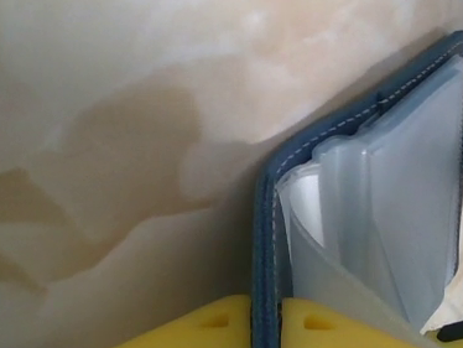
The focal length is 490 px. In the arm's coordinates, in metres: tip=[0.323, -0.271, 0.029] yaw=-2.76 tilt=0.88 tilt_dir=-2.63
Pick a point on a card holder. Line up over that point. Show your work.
Card holder: at (266, 228)
Where the gripper would land: (215, 293)
Offset right in the picture ≈ 0.005 m
Offset up in the picture ≈ 0.017 m
Picture right, in the arm's axes = (cos(yaw), sin(yaw)) = (cos(-2.76), sin(-2.76)) = (-0.928, -0.372)
Picture up, in the arm's axes = (-sin(yaw), cos(yaw)) = (0.372, -0.928)
Move = offset right × picture right + offset up × picture up = 0.005 × (-0.928, -0.372) + 0.017 × (0.372, -0.928) = (0.002, -0.018) m
New position = tip + move = (0.323, -0.271) + (0.002, -0.018) = (0.325, -0.289) m
Distance to move = √(0.002² + (-0.018)²) = 0.018 m
Lined up already (within 0.02 m)? 0.018 < 0.02, so yes
